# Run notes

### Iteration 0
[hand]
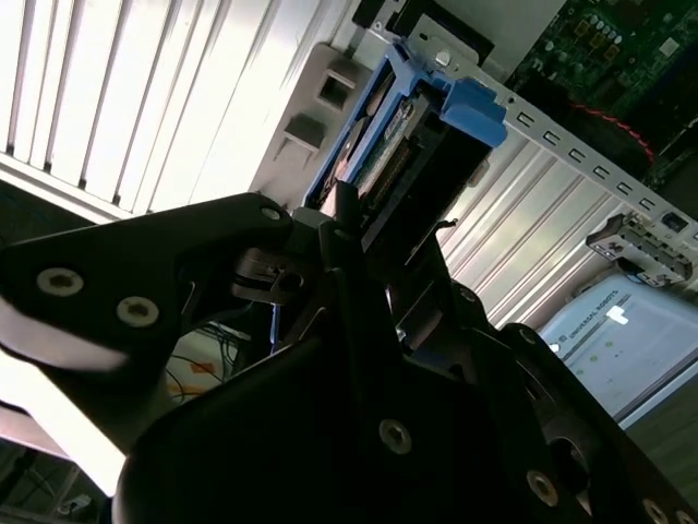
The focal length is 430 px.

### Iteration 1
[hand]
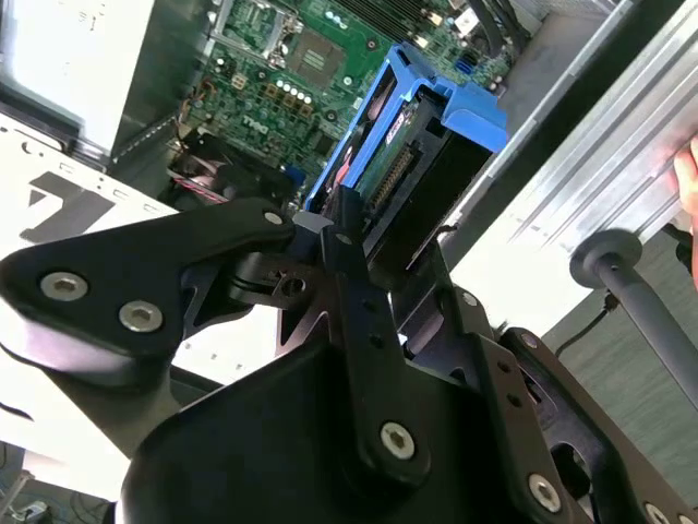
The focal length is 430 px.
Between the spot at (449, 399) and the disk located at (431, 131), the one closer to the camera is the spot at (449, 399).
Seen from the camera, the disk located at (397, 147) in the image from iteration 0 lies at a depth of 13.8 cm.
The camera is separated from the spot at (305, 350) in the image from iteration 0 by 8.2 cm.
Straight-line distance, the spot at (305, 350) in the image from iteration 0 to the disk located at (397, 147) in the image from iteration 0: 8.1 cm.
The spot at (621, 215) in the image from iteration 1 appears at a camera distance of 49.2 cm.
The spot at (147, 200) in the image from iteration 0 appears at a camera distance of 50.1 cm.
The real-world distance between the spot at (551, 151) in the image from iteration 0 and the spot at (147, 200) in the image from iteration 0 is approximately 42.8 cm.
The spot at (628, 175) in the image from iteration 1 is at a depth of 46.5 cm.
